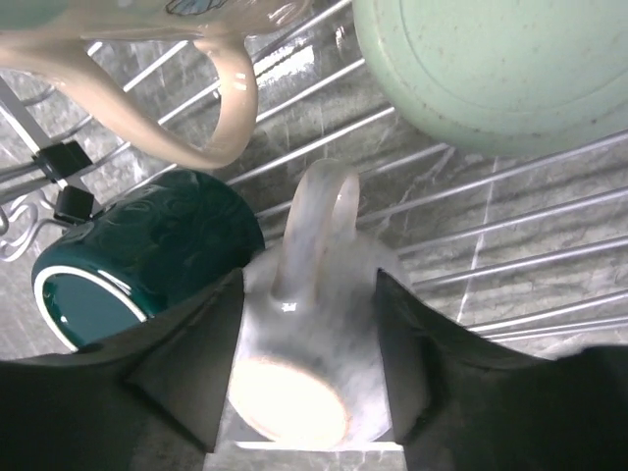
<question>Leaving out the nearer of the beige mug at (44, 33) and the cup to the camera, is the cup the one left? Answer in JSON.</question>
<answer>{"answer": "yes"}</answer>
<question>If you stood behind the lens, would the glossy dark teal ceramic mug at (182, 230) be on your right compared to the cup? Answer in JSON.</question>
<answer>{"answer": "no"}</answer>
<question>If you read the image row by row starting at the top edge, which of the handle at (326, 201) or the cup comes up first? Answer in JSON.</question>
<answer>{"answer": "the handle"}</answer>
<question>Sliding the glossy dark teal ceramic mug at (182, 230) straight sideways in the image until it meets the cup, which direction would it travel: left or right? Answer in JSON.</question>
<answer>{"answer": "right"}</answer>
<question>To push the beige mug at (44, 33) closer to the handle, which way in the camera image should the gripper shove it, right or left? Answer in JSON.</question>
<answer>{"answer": "right"}</answer>
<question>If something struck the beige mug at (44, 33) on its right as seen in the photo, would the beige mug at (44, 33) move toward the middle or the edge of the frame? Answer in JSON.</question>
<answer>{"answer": "the edge"}</answer>
